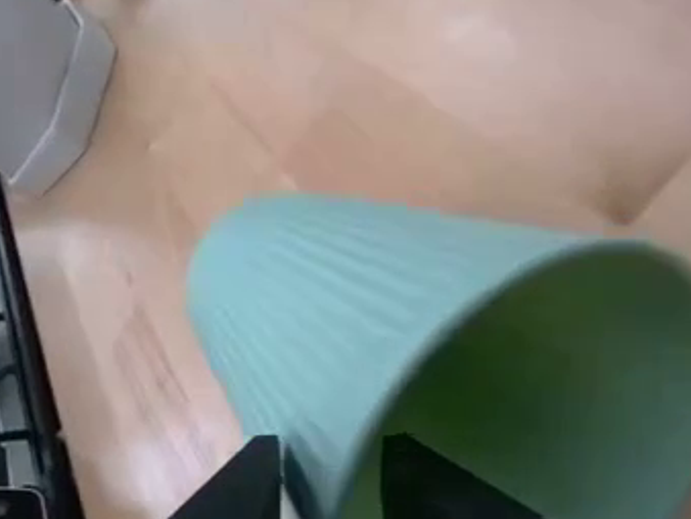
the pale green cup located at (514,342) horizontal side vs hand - Right.
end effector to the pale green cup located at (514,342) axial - 3cm.
